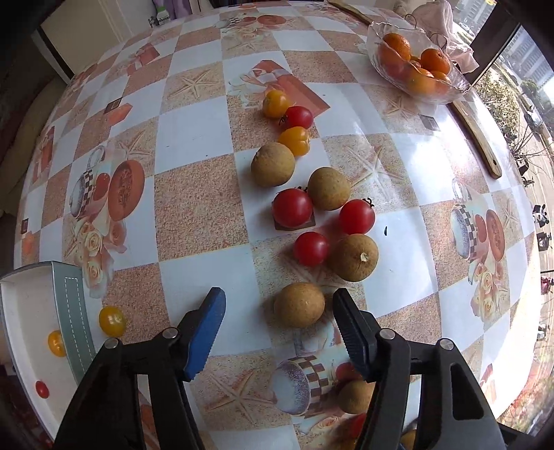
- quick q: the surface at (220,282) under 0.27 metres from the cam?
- yes
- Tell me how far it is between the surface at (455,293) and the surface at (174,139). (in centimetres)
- 25.7 centimetres
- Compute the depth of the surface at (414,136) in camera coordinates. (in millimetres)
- 148 millimetres
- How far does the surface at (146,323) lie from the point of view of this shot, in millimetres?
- 118 millimetres
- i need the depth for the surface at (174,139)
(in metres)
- 0.143 metres
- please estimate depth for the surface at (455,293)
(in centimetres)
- 12.3 centimetres
